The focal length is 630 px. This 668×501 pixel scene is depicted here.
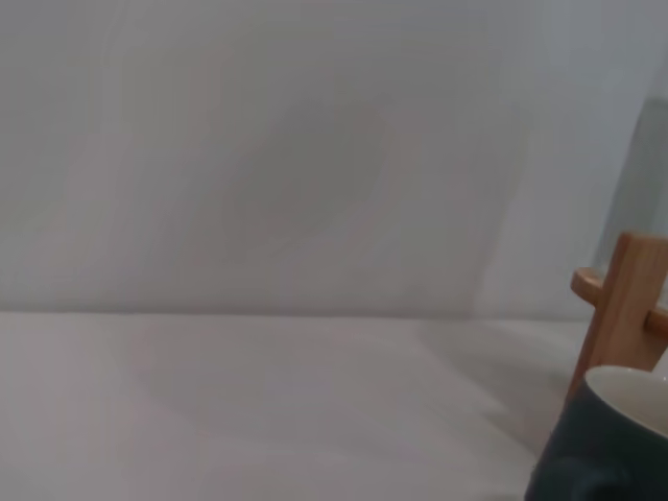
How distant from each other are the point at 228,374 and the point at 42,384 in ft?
0.337

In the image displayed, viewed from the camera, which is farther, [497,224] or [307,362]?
[497,224]

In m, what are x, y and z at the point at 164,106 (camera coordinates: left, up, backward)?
(0.110, 0.099, -0.431)

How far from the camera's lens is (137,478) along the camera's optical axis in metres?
0.274

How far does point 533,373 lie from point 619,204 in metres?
0.170

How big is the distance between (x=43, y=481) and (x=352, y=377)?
0.209 m

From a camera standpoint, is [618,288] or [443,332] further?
[443,332]

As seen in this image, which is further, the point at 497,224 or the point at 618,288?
the point at 497,224

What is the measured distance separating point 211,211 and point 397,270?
0.181m

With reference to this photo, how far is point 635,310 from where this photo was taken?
338 mm

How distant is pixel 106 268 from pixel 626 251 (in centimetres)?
33.1

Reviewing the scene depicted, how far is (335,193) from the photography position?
51.0cm

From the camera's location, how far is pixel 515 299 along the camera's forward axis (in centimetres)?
64.3

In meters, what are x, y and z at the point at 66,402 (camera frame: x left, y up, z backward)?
(0.130, -0.074, -0.319)

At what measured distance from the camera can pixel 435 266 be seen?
0.583 m

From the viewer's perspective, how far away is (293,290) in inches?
20.56

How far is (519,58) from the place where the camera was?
1.802ft

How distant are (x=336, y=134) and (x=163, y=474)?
0.295 metres

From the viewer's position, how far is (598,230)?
2.186 ft

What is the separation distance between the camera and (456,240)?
584 millimetres

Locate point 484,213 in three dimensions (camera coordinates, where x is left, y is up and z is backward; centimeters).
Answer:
(-14.6, 3.7, -58.8)
